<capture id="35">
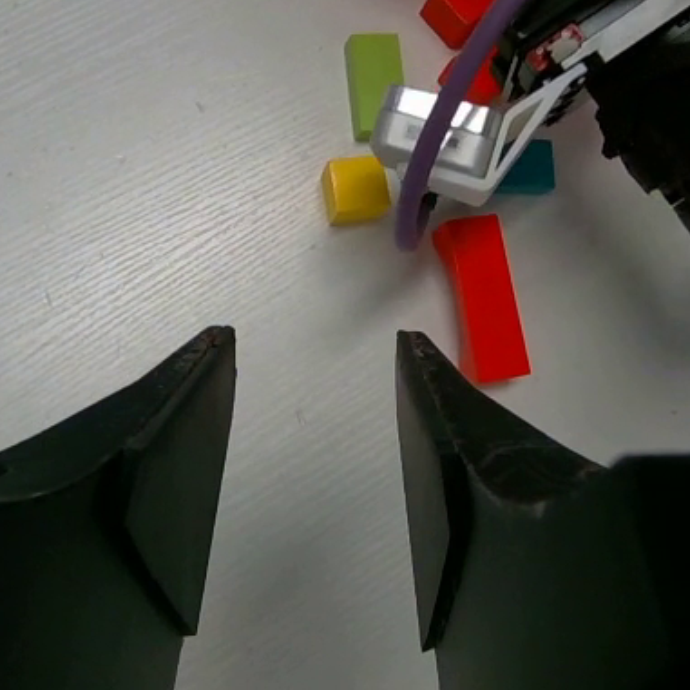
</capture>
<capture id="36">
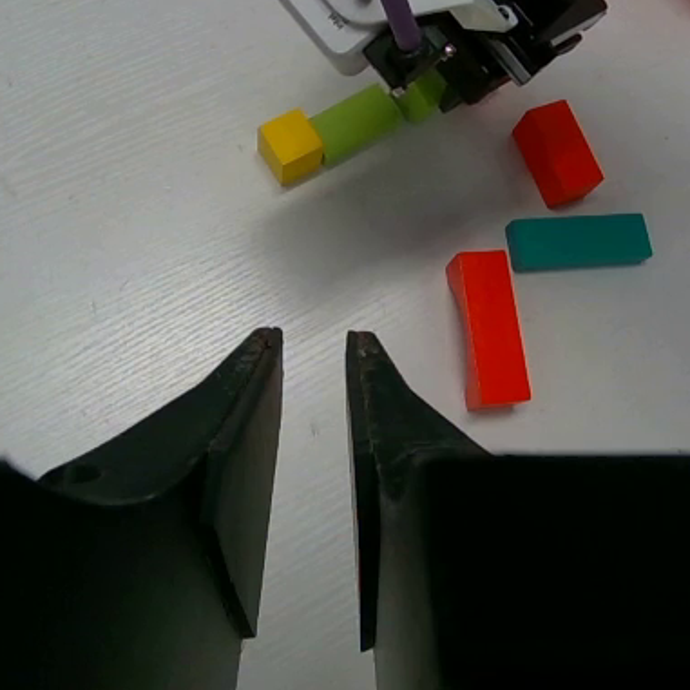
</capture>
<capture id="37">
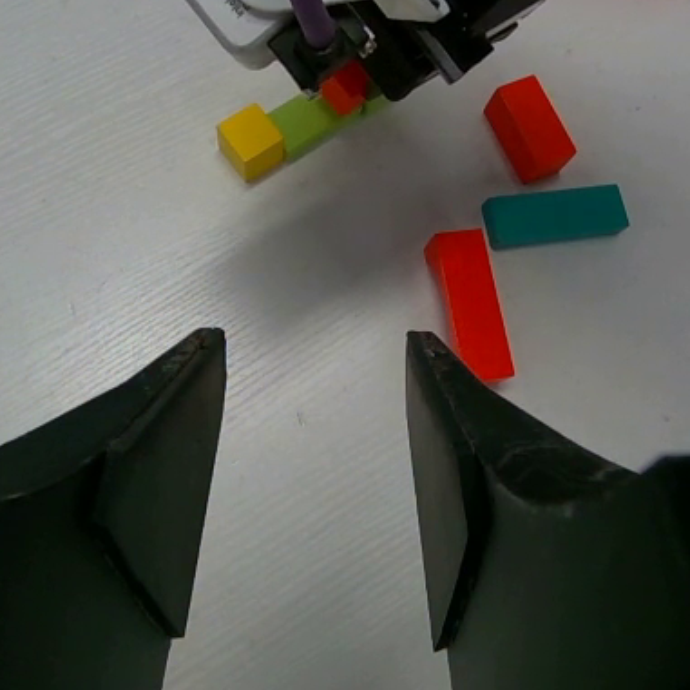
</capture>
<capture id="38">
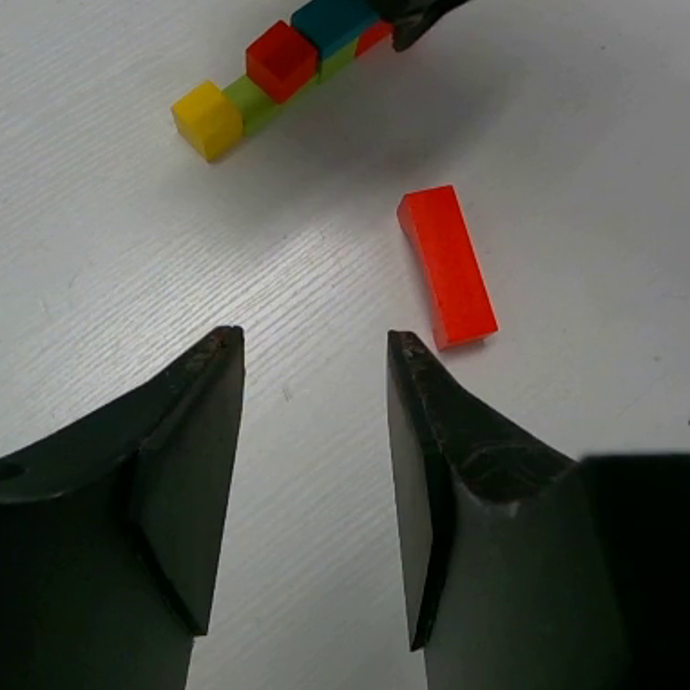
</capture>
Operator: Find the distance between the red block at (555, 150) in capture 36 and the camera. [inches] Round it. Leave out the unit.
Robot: 15
